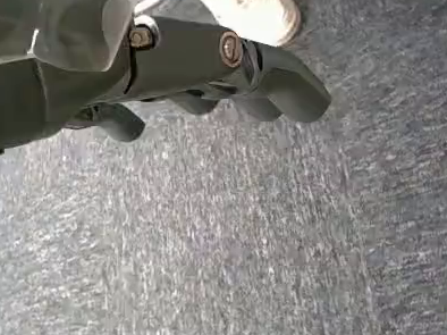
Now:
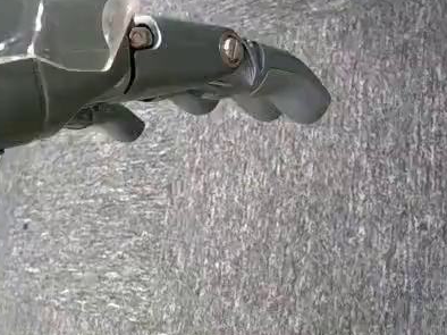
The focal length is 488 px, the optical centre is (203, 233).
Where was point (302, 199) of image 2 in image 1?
[217, 256]
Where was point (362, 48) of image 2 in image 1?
[238, 122]
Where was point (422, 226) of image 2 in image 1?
[317, 253]
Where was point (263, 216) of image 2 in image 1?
[189, 279]
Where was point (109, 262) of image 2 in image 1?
out of view
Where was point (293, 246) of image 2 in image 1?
[218, 299]
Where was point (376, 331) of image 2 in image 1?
out of view
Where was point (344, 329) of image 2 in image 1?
out of view
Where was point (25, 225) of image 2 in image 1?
out of view
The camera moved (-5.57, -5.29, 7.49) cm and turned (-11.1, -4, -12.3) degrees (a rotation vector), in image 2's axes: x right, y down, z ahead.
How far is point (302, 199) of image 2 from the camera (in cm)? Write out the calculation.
In image 1: (217, 256)
Lens distortion: small
Corrected for the turn = (217, 256) rotated by (11.1, 4, 12.3) degrees = (256, 168)
Disparity in x = 256 - 302 = -46 px
Pixels from centre = 256 - 203 = 53 px
Depth = (focal length × move right - pixels from centre × move ahead) / disparity = (488 × (-5.57) - 53 × 7.49) / (-46) = (-2718.16 - 396.97) / (-46) = -3115.13 / (-46) = 67.7 cm
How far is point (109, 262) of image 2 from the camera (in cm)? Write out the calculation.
In image 1: out of view, so can't triangulate
Depth ≈ 88.3 cm
